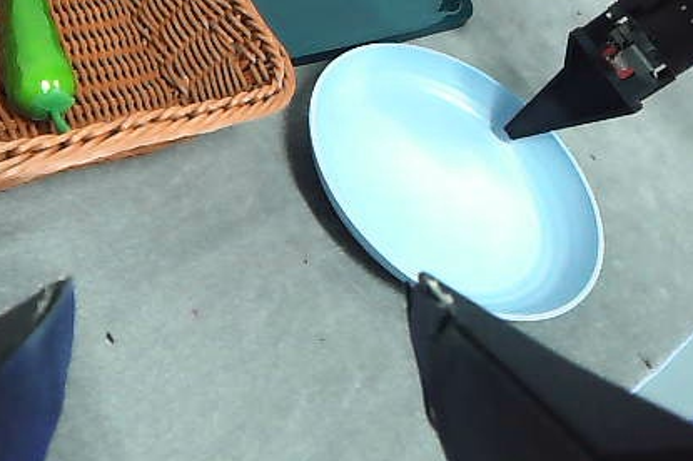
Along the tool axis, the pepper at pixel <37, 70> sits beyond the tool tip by 23.0 cm.
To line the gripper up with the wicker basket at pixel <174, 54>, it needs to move 4.0 cm left.
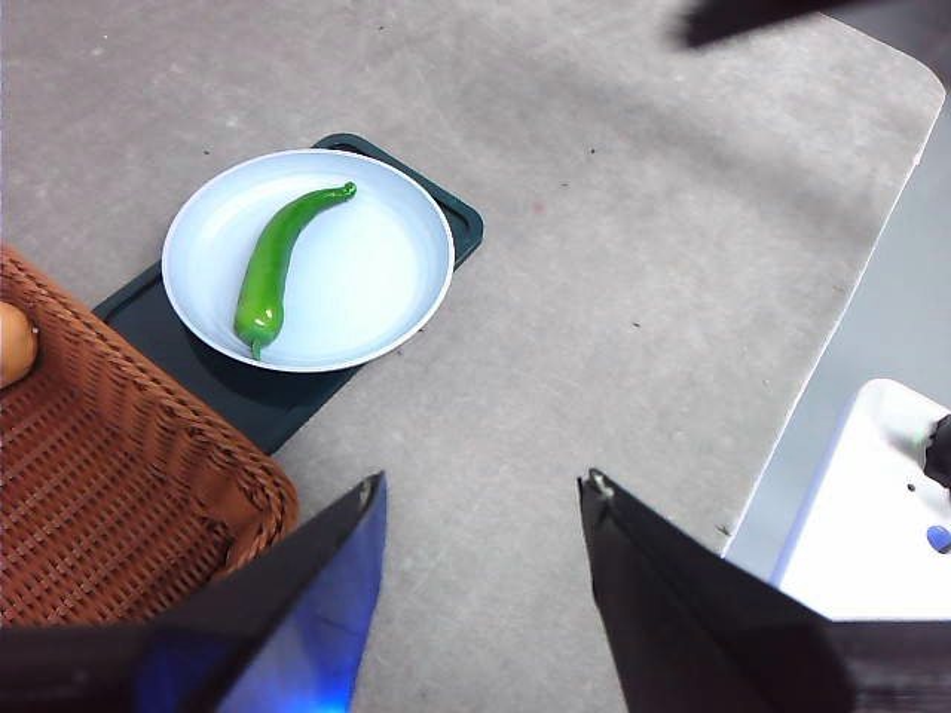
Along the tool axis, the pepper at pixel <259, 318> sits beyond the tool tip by 30.9 cm.
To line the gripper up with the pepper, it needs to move 14.9 cm left.
